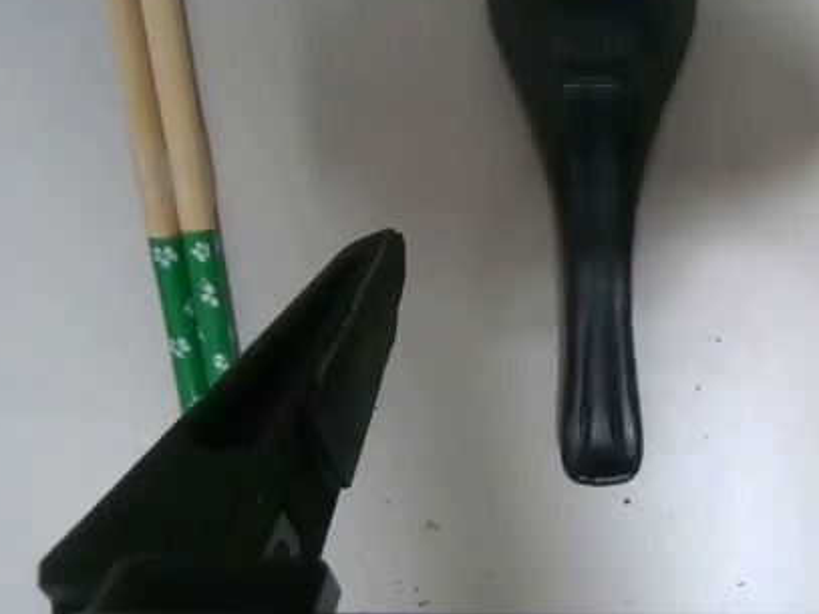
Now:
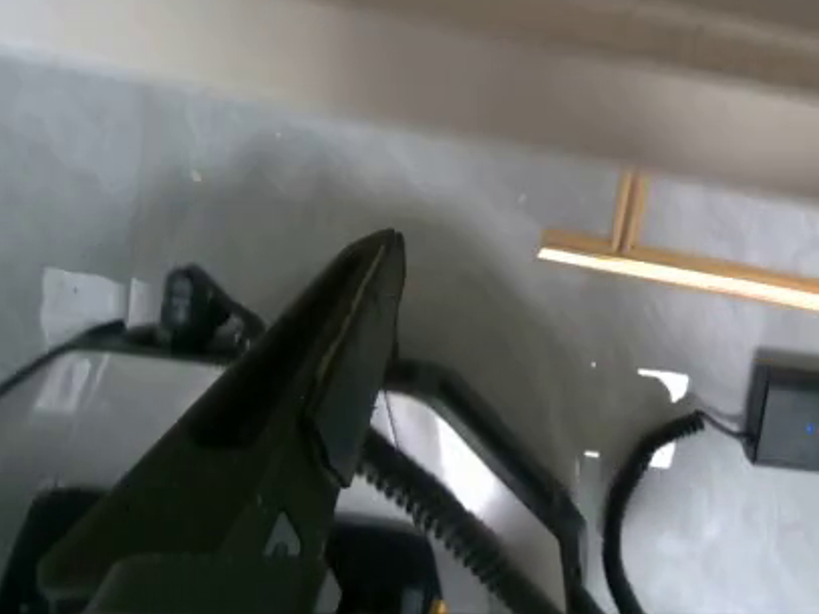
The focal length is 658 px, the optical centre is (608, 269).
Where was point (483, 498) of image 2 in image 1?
out of view
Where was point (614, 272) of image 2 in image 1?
hidden
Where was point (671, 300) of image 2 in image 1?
hidden
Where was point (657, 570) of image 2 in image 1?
out of view
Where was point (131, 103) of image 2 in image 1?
out of view
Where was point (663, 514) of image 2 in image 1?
out of view
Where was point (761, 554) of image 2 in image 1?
out of view
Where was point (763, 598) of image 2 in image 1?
out of view
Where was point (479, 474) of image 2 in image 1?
out of view
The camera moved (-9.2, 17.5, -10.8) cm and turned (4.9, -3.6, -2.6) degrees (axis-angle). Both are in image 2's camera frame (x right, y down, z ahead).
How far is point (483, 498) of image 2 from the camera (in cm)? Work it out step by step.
Same point in image 1: out of view, so can't triangulate
Estimated depth ~ 43.4 cm
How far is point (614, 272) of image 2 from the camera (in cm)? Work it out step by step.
Same point in image 1: hidden, so can't triangulate
Estimated depth ~ 66.2 cm
